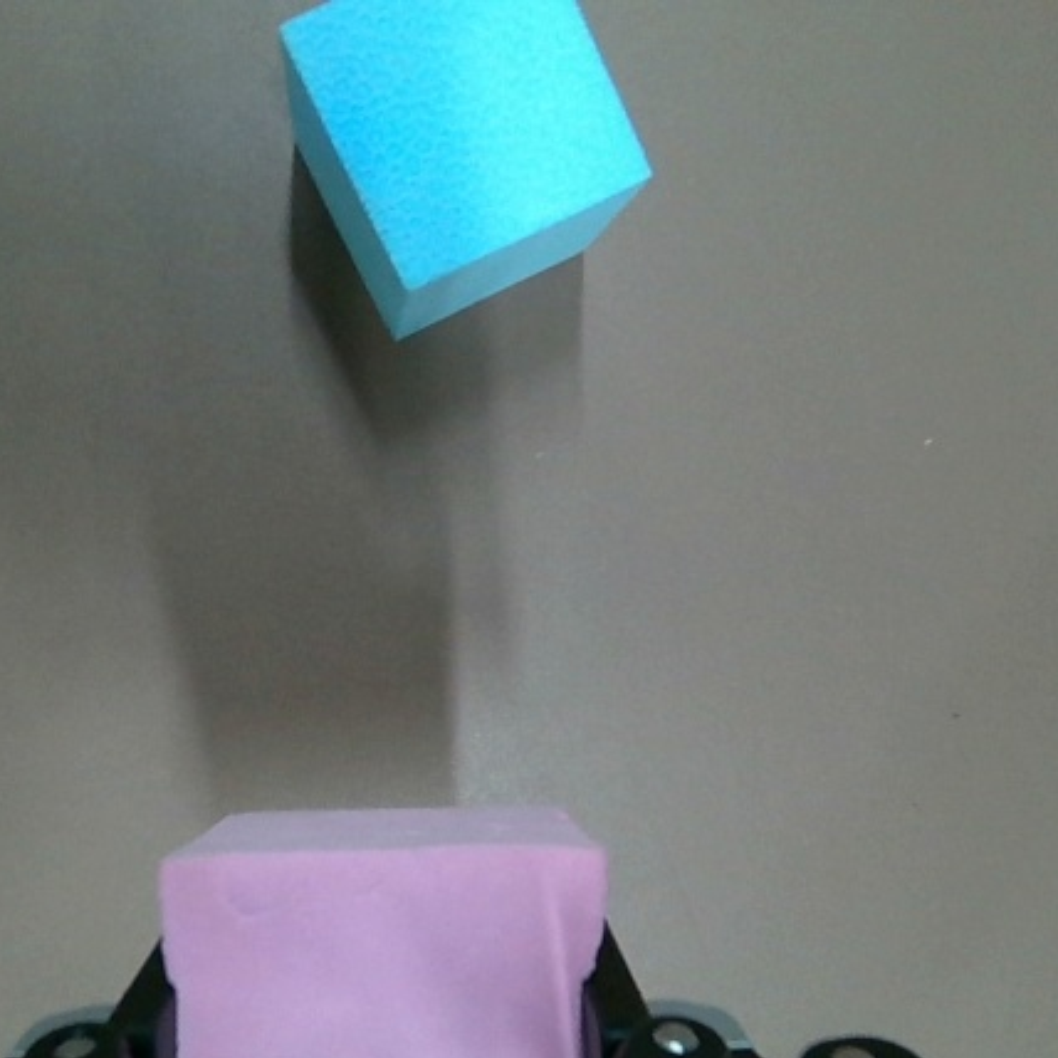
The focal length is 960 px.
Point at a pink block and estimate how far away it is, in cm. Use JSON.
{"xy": [381, 970], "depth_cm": 12.3}
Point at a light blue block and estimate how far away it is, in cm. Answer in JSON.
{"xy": [468, 147], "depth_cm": 19.7}
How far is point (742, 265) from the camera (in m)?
0.267
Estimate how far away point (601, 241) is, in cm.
26.2
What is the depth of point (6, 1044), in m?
0.261
